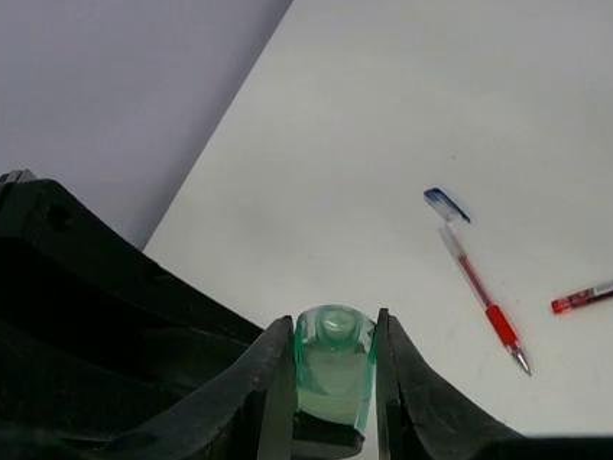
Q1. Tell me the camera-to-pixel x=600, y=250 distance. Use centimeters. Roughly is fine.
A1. Estimated at 35 centimetres.

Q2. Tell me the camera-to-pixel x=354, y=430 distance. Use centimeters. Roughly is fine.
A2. Estimated at 18 centimetres.

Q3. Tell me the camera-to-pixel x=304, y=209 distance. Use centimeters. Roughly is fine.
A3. Estimated at 56 centimetres.

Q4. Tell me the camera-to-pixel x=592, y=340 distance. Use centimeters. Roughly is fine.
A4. Estimated at 34 centimetres.

